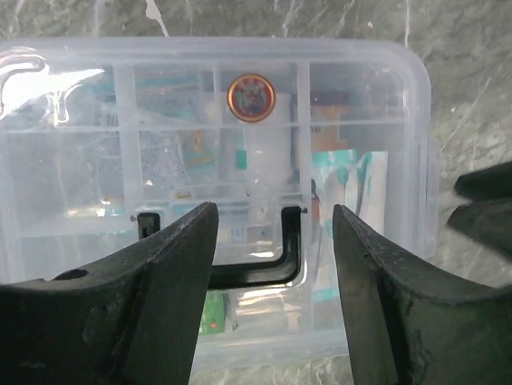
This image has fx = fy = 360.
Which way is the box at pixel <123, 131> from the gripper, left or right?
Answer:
left
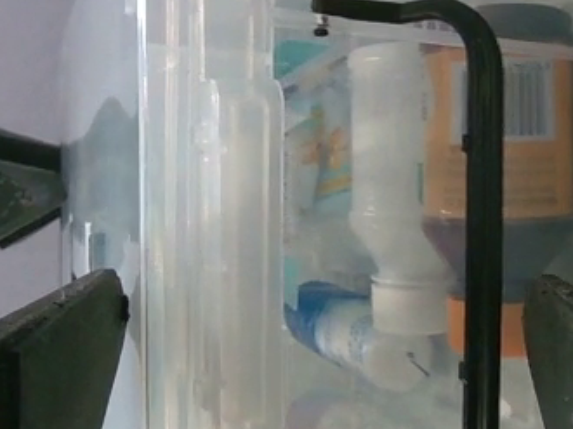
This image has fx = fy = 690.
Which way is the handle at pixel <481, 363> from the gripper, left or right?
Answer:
right
